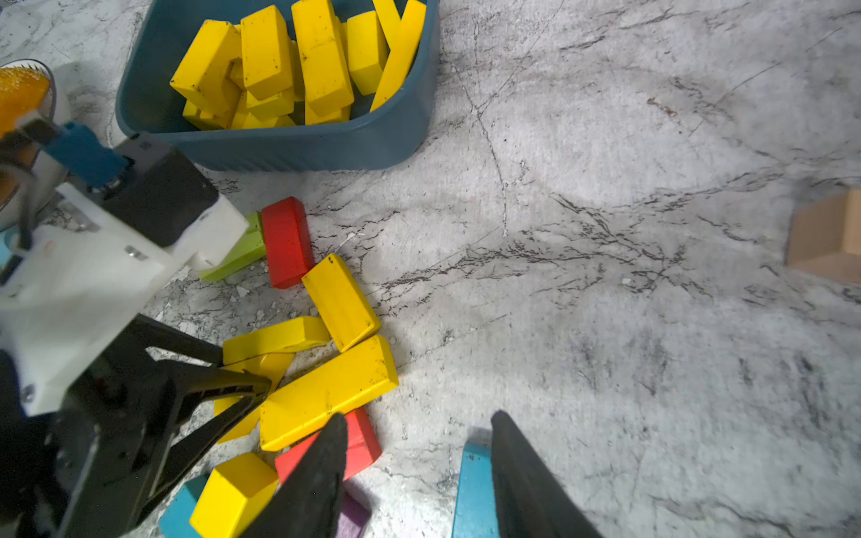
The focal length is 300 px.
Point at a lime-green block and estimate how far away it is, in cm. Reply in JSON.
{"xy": [249, 249], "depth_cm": 23.0}
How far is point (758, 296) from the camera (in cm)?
16.1
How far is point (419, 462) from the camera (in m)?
0.181
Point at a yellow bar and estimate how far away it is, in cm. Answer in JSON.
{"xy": [357, 376], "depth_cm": 18.7}
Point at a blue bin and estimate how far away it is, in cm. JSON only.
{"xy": [369, 142], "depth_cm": 18.2}
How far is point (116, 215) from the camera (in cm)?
10.0
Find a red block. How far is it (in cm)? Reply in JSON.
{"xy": [285, 225], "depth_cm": 22.7}
